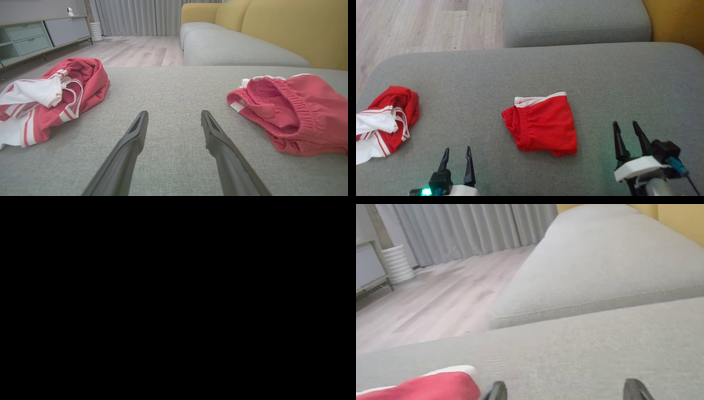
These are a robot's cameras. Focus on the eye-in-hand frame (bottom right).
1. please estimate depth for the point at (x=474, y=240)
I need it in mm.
3950 millimetres or so.
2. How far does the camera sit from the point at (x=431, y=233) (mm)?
The point at (x=431, y=233) sits about 4017 millimetres away.
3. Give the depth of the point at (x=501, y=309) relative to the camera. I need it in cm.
Its depth is about 66.7 centimetres.
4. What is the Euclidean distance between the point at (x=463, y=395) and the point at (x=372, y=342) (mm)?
approx 1785 millimetres
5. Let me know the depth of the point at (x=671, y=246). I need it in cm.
Approximately 74.0 centimetres.
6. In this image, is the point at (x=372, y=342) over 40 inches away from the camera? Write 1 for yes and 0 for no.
1
